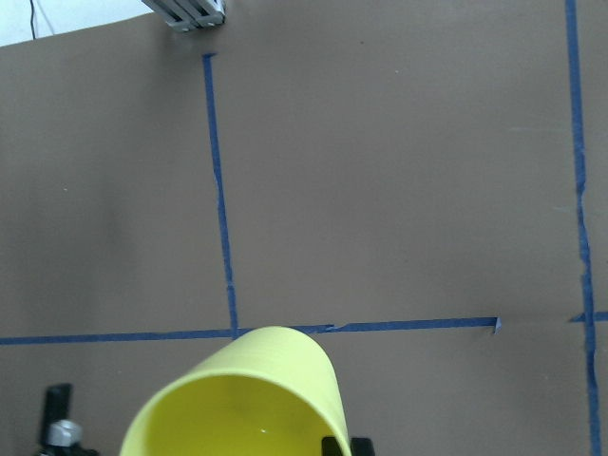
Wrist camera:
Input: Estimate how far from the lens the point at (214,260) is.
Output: 542 millimetres
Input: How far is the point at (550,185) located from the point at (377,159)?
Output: 183 millimetres
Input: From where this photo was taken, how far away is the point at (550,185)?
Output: 464 millimetres
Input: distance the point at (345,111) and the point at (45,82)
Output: 398 millimetres
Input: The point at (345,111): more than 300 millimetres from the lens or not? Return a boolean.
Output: true
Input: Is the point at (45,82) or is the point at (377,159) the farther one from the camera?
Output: the point at (45,82)
